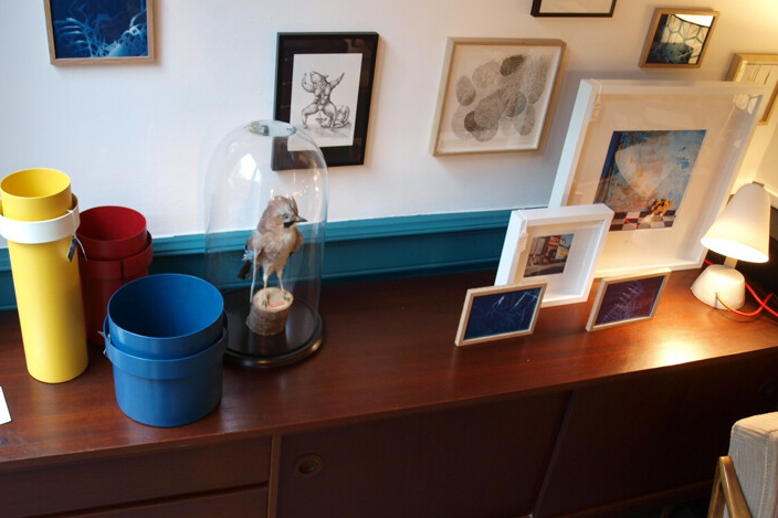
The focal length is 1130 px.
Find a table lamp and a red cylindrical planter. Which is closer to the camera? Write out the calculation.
Table lamp: at (735, 246), depth: about 256.8 cm
Red cylindrical planter: at (109, 260), depth: about 216.6 cm
Depths: 216.6 < 256.8
Closer to the camera: red cylindrical planter
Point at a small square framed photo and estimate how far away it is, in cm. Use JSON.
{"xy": [495, 95], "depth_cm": 245.7}
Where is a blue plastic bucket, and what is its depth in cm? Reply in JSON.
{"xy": [168, 384], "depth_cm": 203.8}
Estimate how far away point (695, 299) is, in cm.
267.1
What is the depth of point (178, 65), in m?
2.199
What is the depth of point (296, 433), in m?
2.173
